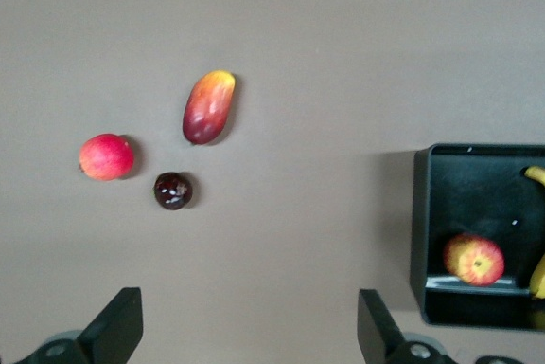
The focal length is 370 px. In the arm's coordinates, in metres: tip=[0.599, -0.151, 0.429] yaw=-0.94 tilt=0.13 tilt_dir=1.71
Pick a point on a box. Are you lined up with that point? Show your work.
Box: at (420, 222)
Going straight down, the gripper lands at: (298, 201)
Gap right in the image ≈ 0.173 m
Gap up in the image ≈ -0.023 m
Image right, in the arm's axes = (cos(yaw), sin(yaw)) = (cos(-0.94), sin(-0.94)) = (0.590, -0.808)
Image up, in the arm's axes = (-sin(yaw), cos(yaw)) = (0.808, 0.590)
Move = gap right · image right + gap up · image up = 0.173 · (0.590, -0.808) + (-0.023) · (0.808, 0.590) = (0.083, -0.153) m
New position = tip + move = (0.599, -0.151) + (0.083, -0.153) = (0.682, -0.304) m
Distance to move = √(0.083² + (-0.153)²) = 0.174 m
Lined up (within 0.02 m)? 0.174 ≥ 0.02, so no
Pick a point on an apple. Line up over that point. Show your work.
Apple: at (474, 260)
Going straight down, the gripper lands at: (298, 201)
Gap right in the image ≈ 0.244 m
Gap up in the image ≈ -0.076 m
Image right, in the arm's axes = (cos(yaw), sin(yaw)) = (cos(-0.94), sin(-0.94)) = (0.590, -0.808)
Image up, in the arm's axes = (-sin(yaw), cos(yaw)) = (0.808, 0.590)
Move = gap right · image right + gap up · image up = 0.244 · (0.590, -0.808) + (-0.076) · (0.808, 0.590) = (0.083, -0.242) m
New position = tip + move = (0.599, -0.151) + (0.083, -0.242) = (0.682, -0.393) m
Distance to move = √(0.083² + (-0.242)²) = 0.256 m
Lined up before the move (within 0.02 m)? 0.256 ≥ 0.02, so no
